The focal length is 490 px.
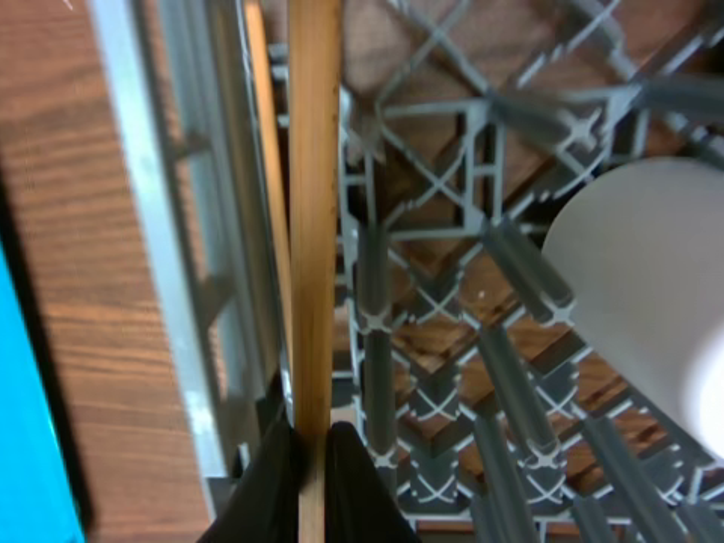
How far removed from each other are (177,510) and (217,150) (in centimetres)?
26.2

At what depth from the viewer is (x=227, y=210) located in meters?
0.165

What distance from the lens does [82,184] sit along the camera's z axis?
0.224 metres

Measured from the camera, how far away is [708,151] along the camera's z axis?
0.674 ft

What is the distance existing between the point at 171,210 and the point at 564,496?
0.856 ft

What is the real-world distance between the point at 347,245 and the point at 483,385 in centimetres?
10.2

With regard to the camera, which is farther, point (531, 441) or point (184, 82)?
point (531, 441)

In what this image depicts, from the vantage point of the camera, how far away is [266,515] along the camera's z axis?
0.198ft

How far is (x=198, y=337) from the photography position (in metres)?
0.141

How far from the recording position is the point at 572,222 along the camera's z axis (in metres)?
0.191

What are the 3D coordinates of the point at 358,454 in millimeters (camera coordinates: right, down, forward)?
(-1, 29, 78)

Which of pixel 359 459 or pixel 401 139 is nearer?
pixel 359 459

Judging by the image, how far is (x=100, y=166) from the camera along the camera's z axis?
0.221 m

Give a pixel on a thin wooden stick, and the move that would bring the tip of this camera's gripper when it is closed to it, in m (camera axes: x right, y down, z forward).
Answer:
[314,213], offset (0.003, -0.044, -0.016)

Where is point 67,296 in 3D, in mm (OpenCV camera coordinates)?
(-160, 14, 249)

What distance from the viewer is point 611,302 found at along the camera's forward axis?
0.158 m

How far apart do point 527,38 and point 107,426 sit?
300mm
